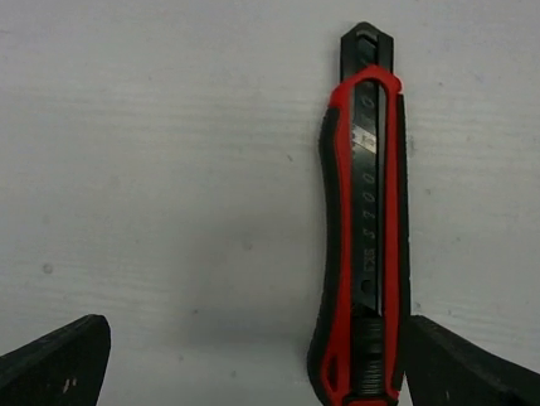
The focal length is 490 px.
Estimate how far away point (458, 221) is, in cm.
20.2
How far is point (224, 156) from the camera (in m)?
0.198
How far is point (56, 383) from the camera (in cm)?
11.6
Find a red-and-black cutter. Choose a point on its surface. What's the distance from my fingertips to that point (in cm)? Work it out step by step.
Where the fingertips would meet: pixel (253, 326), depth ≈ 14.9 cm
Red-and-black cutter: pixel (354, 362), depth ≈ 19.4 cm
Ahead = object depth − fingertip depth = 19.4 − 14.9 = 4.5 cm
Right of the fingertips ≈ 3.8 cm
Down from the fingertips ≈ 1.9 cm
Straight-line distance = √(ahead² + right² + down²) = √(4.5² + 3.8² + 1.9²) = 6.2 cm
